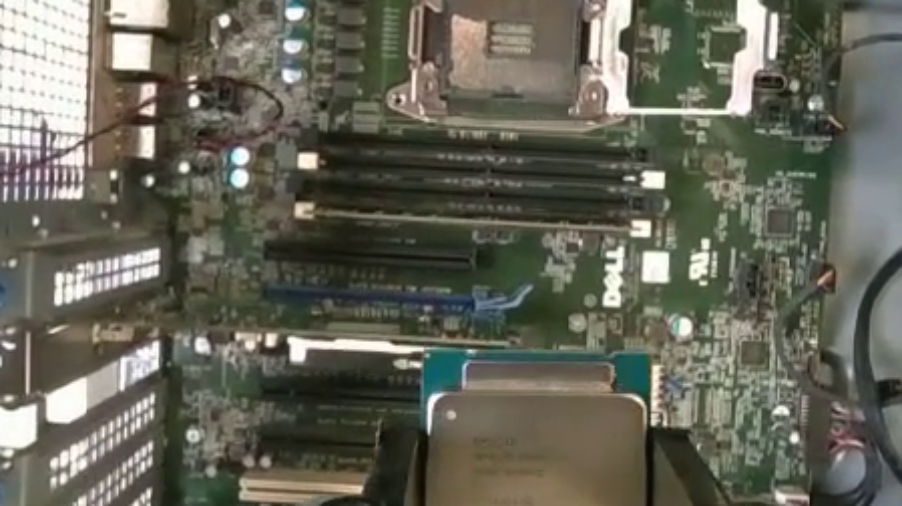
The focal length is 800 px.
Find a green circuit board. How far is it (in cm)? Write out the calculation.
Position in the image: (537, 219)
Endpoints: (182, 159), (829, 182)
Apparent size = √((829 - 182)² + (182 - 159)²) = 647 px
Actual size ≈ 28.0 cm
Depth = focal length × actual size / apparent size = 800 × 28.0 / 647 = 34.6 cm
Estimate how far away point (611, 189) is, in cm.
34.2
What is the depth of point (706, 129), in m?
0.343
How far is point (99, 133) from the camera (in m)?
0.308
